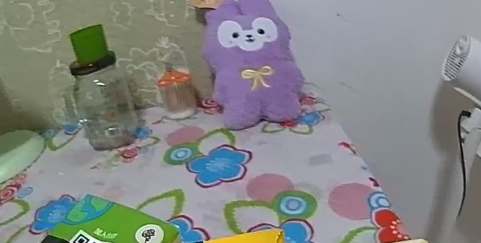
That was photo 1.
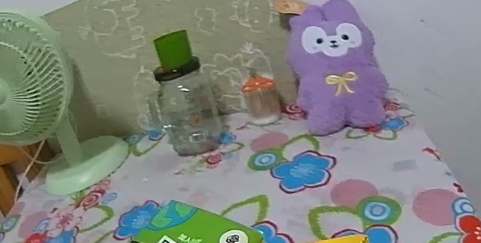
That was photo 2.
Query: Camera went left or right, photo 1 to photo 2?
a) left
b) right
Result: a
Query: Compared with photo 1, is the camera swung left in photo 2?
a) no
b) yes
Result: b
